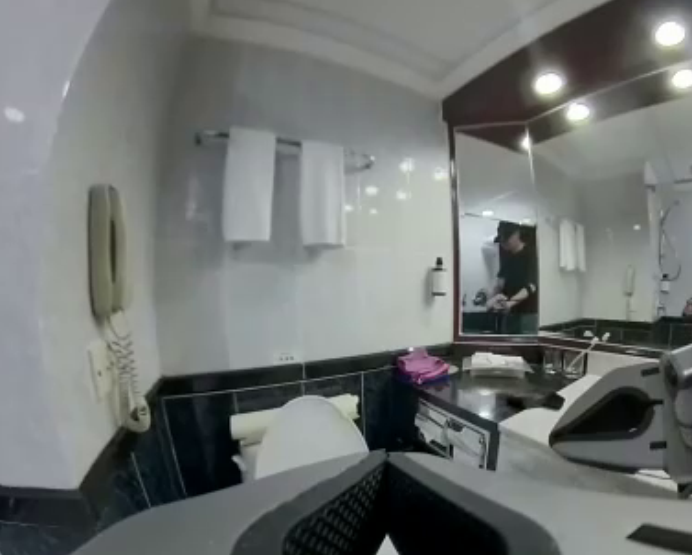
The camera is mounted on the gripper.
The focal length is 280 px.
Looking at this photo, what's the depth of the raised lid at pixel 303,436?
around 28 inches
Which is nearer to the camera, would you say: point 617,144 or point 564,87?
point 564,87
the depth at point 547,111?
around 39 inches
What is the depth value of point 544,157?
around 49 inches
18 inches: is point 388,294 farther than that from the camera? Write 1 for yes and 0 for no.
1
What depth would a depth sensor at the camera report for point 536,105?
around 40 inches
